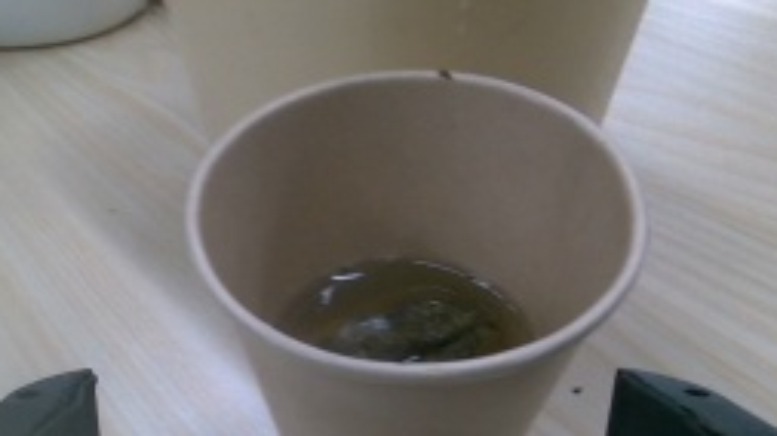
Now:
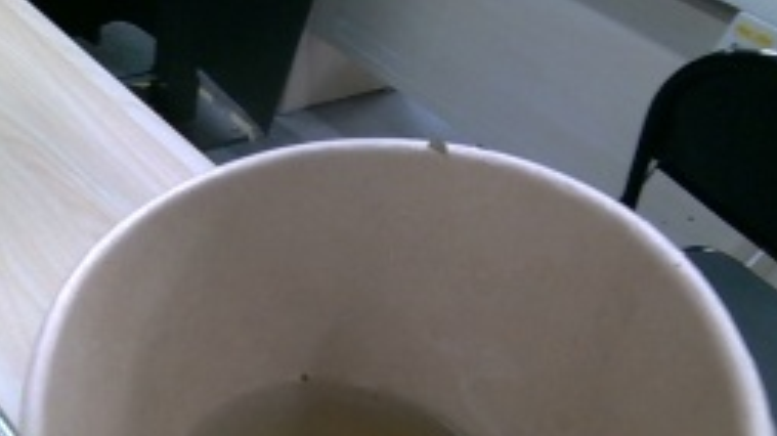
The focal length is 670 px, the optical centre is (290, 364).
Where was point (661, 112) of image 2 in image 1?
out of view
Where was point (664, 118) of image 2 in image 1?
out of view
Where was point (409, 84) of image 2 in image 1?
out of view
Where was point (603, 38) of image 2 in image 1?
out of view
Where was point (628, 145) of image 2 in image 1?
out of view
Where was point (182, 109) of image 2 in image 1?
out of view
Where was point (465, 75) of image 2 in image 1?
out of view
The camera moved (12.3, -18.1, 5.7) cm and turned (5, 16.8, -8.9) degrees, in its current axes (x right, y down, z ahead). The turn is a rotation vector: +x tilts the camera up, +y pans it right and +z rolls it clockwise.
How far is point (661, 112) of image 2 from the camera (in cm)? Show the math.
Same point in image 1: out of view, so can't triangulate
Depth ≈ 75.1 cm
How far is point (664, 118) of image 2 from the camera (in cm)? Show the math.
Same point in image 1: out of view, so can't triangulate
Depth ≈ 75.3 cm
